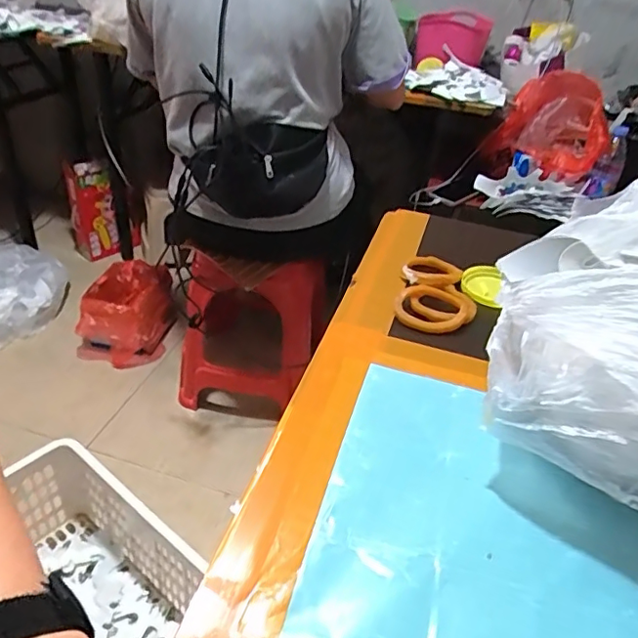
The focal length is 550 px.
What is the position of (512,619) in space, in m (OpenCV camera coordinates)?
(0.100, 0.155, 0.285)

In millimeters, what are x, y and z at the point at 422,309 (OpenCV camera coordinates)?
(96, -9, 505)

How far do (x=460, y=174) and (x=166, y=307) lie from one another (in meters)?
0.889

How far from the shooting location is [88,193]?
1789 millimetres

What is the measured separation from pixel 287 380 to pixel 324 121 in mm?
577

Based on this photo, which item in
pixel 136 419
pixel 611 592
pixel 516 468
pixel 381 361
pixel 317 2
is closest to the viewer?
pixel 611 592

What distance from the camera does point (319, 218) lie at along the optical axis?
3.615ft

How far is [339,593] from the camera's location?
0.961 ft

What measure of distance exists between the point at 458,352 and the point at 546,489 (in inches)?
5.64

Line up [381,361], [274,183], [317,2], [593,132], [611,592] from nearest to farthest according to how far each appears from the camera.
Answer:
[611,592] < [381,361] < [317,2] < [274,183] < [593,132]

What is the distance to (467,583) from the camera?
11.76 inches

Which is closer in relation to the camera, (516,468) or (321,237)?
(516,468)

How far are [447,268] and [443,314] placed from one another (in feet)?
0.276

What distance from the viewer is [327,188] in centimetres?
107.0

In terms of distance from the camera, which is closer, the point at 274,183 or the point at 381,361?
the point at 381,361

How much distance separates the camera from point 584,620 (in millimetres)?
289

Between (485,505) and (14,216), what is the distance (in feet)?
6.859

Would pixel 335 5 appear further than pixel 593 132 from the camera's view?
No

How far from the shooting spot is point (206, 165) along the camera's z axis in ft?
3.292

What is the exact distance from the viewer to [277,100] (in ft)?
3.081

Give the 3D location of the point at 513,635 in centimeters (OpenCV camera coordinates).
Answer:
(9.8, 15.9, 27.9)

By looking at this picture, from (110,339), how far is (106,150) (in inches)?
28.02

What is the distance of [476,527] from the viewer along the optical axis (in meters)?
0.327
